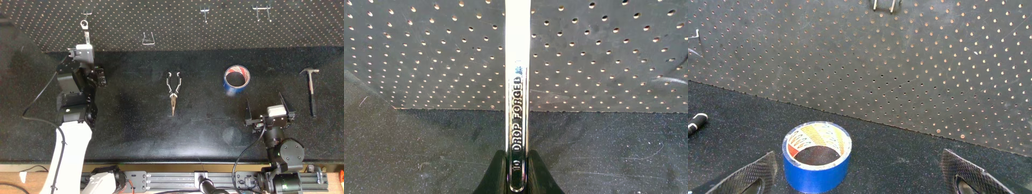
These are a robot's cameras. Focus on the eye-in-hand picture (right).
tool tip to the tape near 817,156, in tool frame Left 6.9 centimeters, down 13.9 centimeters, forward 12.8 centimeters
